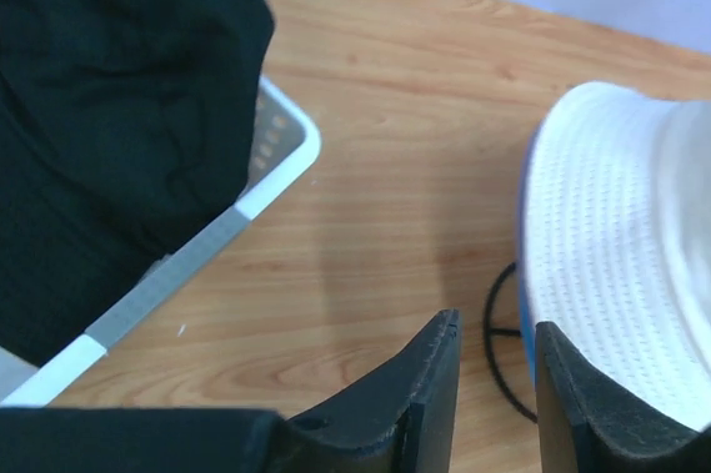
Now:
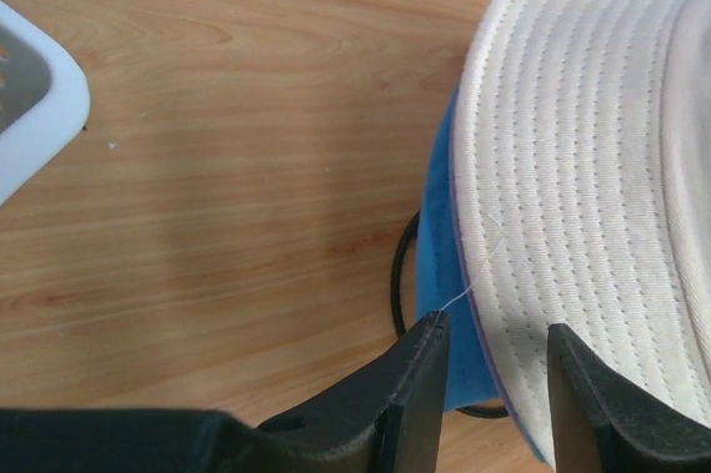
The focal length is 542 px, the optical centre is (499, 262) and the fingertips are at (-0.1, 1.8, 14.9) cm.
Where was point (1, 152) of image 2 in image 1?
[269, 180]
